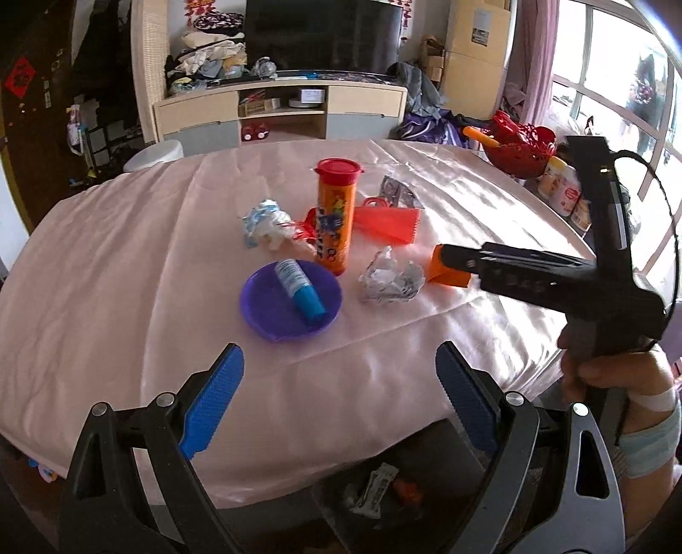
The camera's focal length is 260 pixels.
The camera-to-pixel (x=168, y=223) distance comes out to ten inches.
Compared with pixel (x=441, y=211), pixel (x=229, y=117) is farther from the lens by thirty-two inches.
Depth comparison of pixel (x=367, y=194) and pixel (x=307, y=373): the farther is pixel (x=367, y=194).
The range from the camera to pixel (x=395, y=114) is fifty-three inches.
